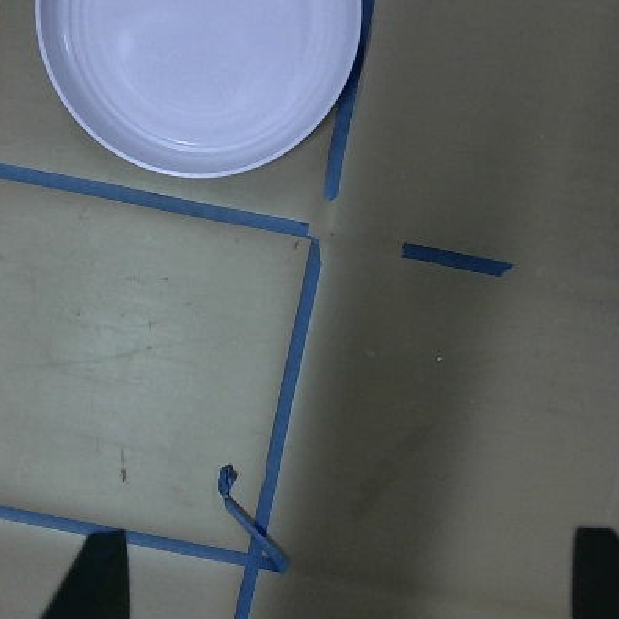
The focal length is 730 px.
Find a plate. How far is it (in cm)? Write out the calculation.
Location: (197, 18)
Endpoints: (38, 36), (358, 36)
Apparent size = 358 - 38 = 320 px
True size ≈ 19.8 cm
Distance = focal length · true size / apparent size = 730 · 19.8 / 320 = 45.2 cm
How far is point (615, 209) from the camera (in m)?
0.48
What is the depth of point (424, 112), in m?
0.47
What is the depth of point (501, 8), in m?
0.46
